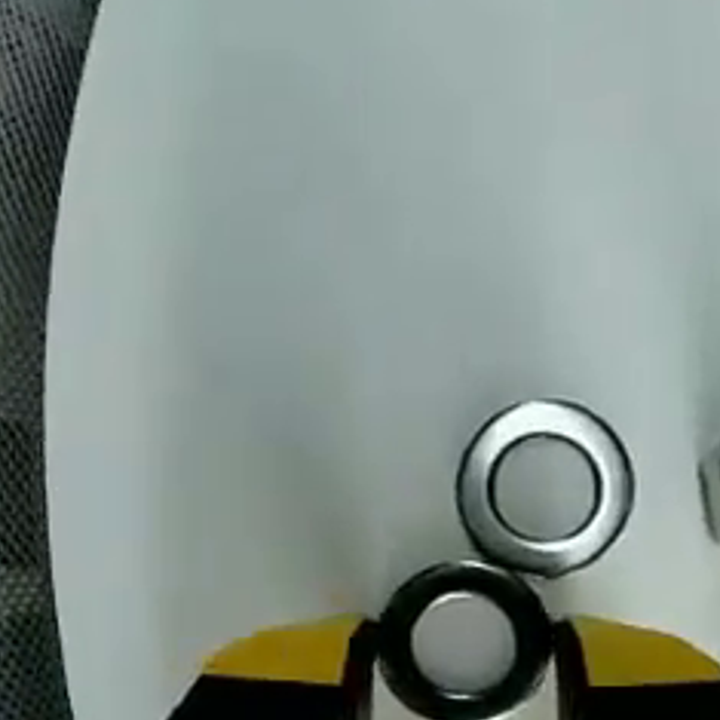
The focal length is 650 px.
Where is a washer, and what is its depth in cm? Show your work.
Location: (565, 421)
Opposite edges: (458, 488), (632, 488)
Size in pixels = 632 - 458 = 174 px
Real size ≈ 3.7 cm
Depth = focal length · real size / size in pixels = 650 · 3.7 / 174 = 13.8 cm
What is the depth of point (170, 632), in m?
0.126
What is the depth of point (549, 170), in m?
0.149
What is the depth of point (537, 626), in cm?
12.0
